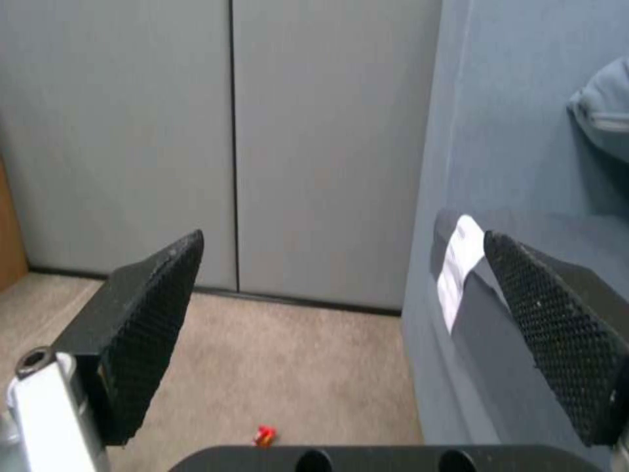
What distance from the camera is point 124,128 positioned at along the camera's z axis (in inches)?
27.33

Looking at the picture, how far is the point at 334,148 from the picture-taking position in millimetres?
641

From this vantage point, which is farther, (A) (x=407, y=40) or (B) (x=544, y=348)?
(A) (x=407, y=40)

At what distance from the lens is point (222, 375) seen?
0.597 meters

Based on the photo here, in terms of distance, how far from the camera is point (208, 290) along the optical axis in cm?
80.2

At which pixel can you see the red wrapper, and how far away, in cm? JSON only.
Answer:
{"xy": [265, 435], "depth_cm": 51.1}

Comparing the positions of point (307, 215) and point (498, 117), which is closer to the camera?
point (498, 117)

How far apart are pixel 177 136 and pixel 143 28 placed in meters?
0.164

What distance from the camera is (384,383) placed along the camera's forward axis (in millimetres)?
626

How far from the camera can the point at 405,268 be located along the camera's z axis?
70.7cm

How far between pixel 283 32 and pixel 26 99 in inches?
23.69

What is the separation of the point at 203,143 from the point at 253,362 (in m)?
0.360

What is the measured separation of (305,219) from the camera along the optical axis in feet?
2.311

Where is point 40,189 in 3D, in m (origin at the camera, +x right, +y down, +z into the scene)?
(-0.678, -0.086, 0.779)

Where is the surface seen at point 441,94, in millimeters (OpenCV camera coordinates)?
(213, -177, 527)

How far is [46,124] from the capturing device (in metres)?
0.718

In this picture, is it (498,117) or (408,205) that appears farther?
(408,205)

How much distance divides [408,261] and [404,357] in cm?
15.6
